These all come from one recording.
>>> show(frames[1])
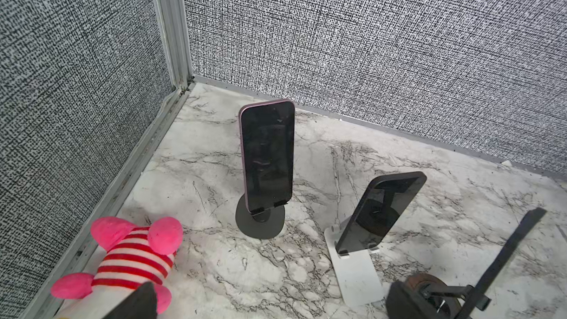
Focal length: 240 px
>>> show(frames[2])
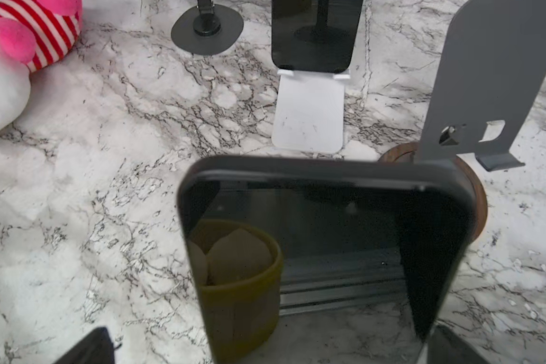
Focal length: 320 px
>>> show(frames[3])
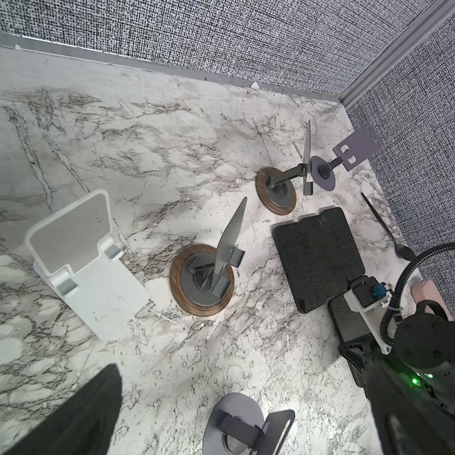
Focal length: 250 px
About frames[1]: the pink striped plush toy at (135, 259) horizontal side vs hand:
Left.
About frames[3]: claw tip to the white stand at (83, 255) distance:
0.217 m.
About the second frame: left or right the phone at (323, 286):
Right.
